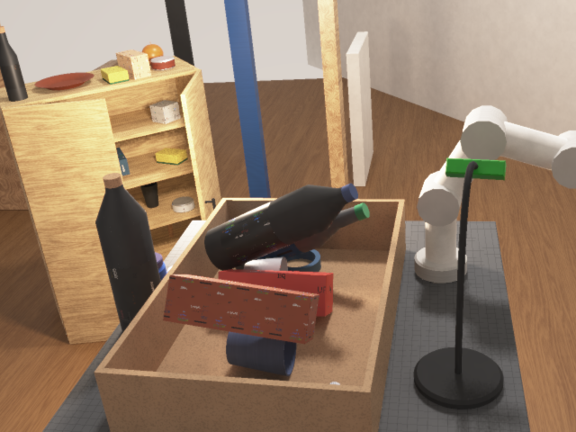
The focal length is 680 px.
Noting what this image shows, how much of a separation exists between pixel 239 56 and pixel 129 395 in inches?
67.17

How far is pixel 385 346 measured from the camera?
1.07 metres

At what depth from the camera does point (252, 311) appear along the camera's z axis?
102.2cm

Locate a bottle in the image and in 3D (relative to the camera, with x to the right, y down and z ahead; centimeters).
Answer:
(276, 224), at (-2.0, 1.5, 120.5)

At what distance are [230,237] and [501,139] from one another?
1.691 ft

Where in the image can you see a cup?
(261, 353)

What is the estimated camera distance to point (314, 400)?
0.91 m

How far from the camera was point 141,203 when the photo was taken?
271.7 centimetres

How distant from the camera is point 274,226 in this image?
1.21m

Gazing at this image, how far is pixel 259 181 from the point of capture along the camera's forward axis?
2.68 m

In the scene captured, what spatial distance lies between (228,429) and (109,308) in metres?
1.59

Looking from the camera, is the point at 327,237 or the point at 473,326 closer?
the point at 473,326

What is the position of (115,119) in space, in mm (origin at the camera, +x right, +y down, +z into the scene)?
(-648, -364, 2555)

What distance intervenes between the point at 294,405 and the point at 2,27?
1.73 m

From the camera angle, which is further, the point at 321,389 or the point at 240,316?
the point at 240,316

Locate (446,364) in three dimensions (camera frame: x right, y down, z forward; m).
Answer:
(0.254, 0.237, 1.076)

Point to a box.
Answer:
[241, 308]

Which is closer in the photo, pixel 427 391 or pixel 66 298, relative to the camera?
pixel 427 391

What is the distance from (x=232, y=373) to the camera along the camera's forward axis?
1.13 m

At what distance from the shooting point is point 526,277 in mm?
2634
